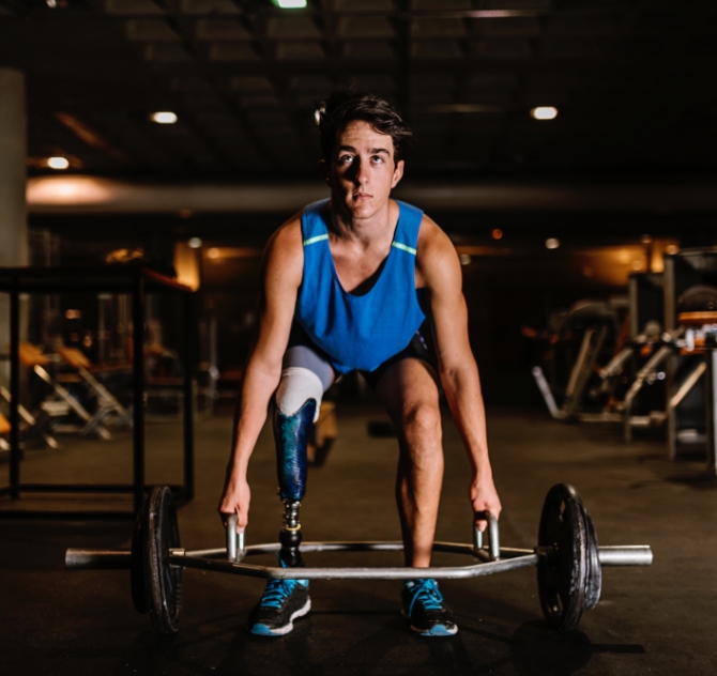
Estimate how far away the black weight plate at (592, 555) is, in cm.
160.5
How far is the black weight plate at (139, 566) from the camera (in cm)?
164.5
